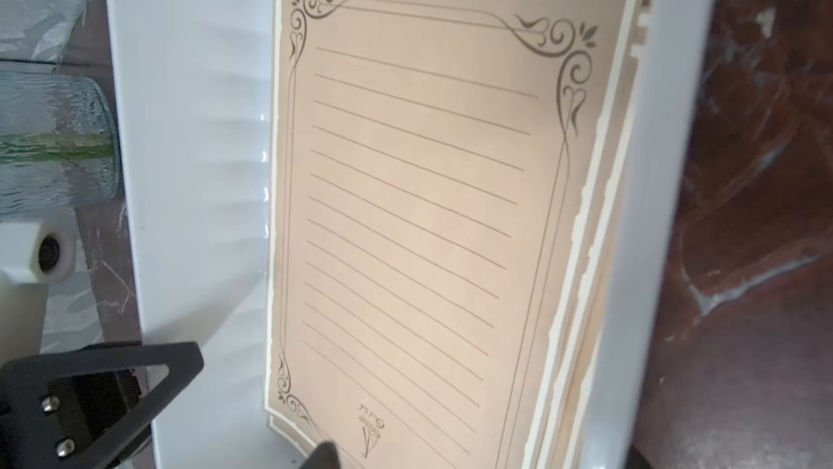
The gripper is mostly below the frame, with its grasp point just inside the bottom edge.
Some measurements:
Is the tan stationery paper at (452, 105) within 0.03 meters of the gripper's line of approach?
No
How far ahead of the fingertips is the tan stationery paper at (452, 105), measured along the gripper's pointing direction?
0.099 meters
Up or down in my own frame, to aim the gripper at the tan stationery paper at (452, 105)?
Up
